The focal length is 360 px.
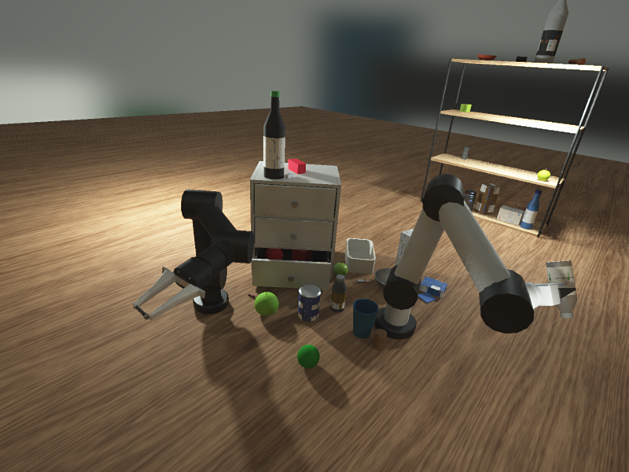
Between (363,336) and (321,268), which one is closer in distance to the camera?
(363,336)

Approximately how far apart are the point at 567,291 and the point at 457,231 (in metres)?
0.323

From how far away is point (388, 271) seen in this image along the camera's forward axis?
4.933 ft

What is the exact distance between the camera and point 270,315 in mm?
1232

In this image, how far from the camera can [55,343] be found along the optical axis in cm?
107.5

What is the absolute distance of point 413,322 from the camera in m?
1.214

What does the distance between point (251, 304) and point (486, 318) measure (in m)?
0.795

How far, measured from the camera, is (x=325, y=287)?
1389 millimetres

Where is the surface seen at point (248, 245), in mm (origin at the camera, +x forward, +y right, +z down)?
(976, -180, 27)

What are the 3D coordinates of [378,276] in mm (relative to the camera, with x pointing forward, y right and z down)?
(1483, 267, 169)

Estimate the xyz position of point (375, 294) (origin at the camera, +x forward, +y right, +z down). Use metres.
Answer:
(1.410, 0.242, 0.232)

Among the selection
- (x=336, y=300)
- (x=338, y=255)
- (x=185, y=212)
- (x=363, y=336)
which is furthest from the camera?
(x=338, y=255)

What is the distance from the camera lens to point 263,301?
121.2 centimetres

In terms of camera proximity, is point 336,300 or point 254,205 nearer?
point 336,300

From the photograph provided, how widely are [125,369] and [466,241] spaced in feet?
3.262

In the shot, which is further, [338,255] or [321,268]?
[338,255]

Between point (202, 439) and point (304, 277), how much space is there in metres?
0.660

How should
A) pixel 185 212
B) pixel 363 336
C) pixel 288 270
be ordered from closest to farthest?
pixel 185 212 → pixel 363 336 → pixel 288 270

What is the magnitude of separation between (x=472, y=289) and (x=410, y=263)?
56.2cm

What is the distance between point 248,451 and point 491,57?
86.50 inches

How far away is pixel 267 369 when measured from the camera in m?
1.037

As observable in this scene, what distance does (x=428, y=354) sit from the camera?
1.133m

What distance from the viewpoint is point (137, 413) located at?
0.886m
